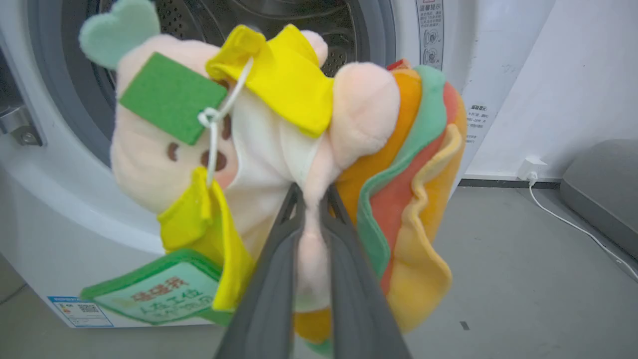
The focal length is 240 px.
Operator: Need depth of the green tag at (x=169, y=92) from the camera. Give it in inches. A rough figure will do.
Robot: 3 inches
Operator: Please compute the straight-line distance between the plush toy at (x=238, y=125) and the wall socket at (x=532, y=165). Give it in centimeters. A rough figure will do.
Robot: 136 centimeters
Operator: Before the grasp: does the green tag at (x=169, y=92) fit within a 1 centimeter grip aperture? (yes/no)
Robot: no
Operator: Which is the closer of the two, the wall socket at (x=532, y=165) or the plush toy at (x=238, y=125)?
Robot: the plush toy
